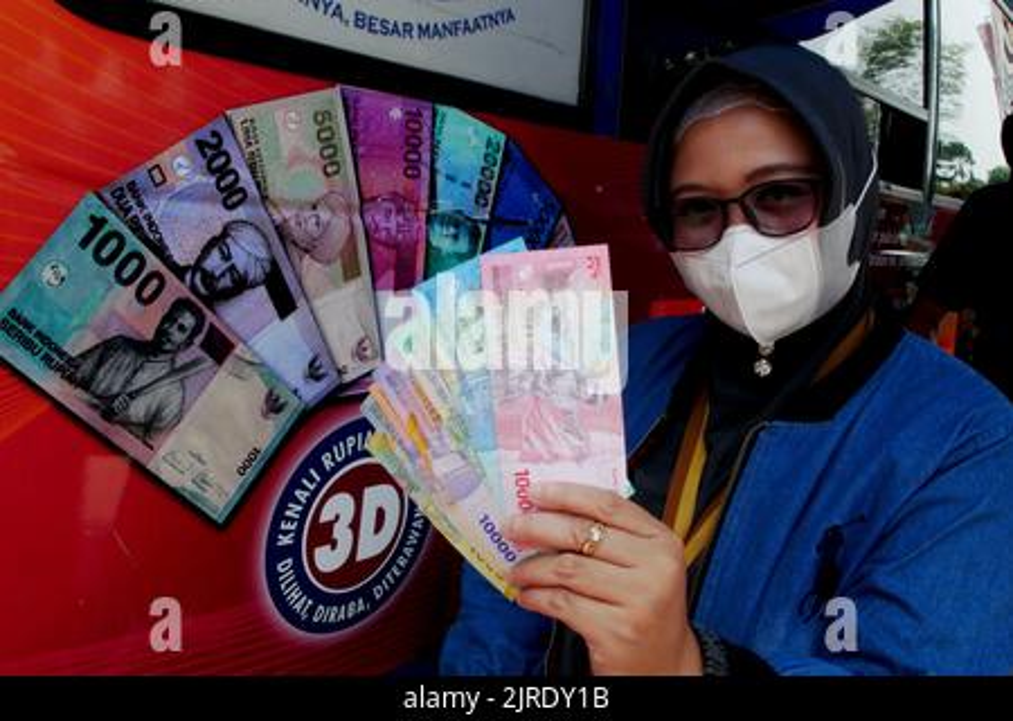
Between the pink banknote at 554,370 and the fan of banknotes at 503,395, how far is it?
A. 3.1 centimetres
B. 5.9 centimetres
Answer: A. 3.1 centimetres
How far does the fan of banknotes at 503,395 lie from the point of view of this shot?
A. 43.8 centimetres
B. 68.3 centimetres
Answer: B. 68.3 centimetres
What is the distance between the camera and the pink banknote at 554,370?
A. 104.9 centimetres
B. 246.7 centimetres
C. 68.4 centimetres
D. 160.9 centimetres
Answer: C. 68.4 centimetres
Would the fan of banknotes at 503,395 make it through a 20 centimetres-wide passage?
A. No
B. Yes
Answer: B. Yes
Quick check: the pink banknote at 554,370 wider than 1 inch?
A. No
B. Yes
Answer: B. Yes
